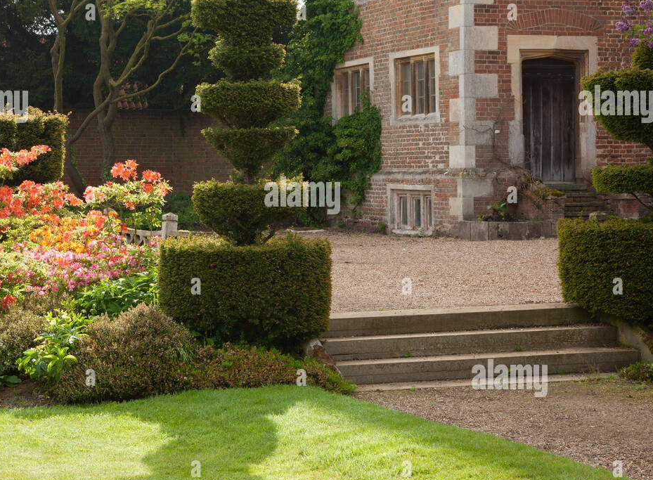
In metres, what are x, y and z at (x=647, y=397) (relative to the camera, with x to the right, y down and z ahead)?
(2.77, 1.36, 8.26)

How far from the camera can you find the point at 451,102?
1724 centimetres

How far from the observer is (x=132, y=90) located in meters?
29.1

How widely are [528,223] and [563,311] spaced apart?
266 inches

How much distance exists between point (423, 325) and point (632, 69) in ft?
11.3

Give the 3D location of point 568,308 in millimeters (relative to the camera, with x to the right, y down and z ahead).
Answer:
(2544, 717, 10008)

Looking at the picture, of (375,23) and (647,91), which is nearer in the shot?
(647,91)

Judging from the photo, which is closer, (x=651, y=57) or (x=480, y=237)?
(x=651, y=57)

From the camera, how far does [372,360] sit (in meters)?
9.04

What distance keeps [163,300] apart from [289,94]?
2.31 meters

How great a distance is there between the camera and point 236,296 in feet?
28.5

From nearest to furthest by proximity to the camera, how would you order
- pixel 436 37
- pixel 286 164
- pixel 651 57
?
pixel 651 57 < pixel 436 37 < pixel 286 164

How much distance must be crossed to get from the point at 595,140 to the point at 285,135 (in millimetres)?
10377

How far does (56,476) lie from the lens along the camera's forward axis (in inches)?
225

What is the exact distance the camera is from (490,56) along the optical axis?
55.9 feet

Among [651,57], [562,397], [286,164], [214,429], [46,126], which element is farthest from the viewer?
[286,164]

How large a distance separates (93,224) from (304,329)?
3.26m

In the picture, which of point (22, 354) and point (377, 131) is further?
point (377, 131)

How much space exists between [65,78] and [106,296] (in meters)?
19.1

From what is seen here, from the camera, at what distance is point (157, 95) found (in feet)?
92.4

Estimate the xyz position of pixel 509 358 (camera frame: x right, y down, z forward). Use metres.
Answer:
(1.77, 1.14, 9.15)

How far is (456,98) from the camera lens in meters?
17.1

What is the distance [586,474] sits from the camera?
578 cm
